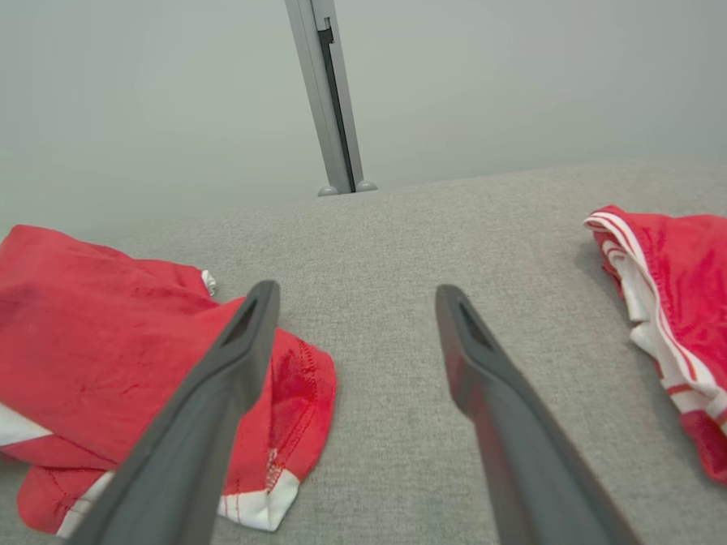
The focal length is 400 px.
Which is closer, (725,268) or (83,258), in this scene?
(725,268)

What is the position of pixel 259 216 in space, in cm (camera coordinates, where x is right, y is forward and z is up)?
(-10.7, 40.9, 5.8)

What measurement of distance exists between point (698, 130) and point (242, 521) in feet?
2.609

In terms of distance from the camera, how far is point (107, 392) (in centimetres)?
18.5

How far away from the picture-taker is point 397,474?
175mm

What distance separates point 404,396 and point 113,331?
5.88 inches

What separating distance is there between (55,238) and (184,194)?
21.58 inches

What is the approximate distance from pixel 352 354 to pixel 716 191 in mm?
328

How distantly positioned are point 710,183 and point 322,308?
1.126ft

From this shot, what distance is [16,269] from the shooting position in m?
0.213

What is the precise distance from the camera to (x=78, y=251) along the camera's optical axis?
234mm

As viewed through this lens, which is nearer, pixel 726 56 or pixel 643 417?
pixel 643 417

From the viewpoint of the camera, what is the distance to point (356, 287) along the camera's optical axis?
0.276 meters

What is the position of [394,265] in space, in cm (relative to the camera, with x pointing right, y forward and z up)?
(2.2, 28.9, 0.5)

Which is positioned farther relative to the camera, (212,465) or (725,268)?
(725,268)

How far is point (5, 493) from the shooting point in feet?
0.642

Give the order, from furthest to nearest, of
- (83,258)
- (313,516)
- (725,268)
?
(83,258), (725,268), (313,516)

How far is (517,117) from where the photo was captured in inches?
24.47

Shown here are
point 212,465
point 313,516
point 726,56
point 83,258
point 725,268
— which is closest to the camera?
point 212,465

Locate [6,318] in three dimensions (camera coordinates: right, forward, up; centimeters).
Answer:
(-18.0, 19.4, -2.3)

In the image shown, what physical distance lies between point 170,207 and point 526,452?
826mm

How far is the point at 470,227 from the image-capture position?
0.319 metres

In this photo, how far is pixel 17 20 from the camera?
586 mm
